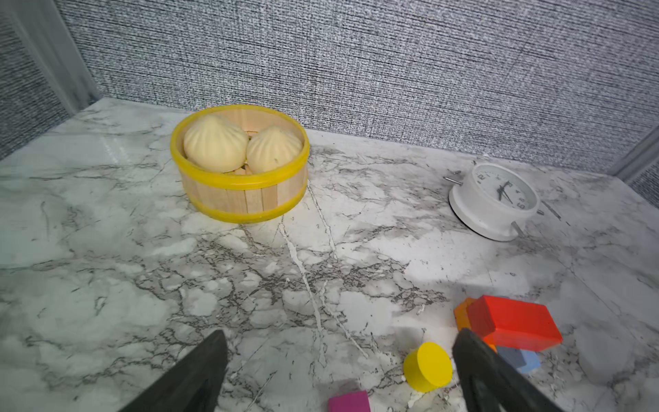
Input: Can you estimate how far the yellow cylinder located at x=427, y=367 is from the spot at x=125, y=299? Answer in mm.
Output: 268mm.
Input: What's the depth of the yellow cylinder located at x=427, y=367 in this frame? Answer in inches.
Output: 7.3in.
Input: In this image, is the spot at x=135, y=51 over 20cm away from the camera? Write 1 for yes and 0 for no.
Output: 1
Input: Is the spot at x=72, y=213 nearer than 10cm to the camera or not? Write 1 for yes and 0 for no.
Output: 0
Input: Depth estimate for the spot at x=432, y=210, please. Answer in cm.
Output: 35.8cm.
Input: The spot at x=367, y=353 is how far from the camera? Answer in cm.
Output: 21.1cm.
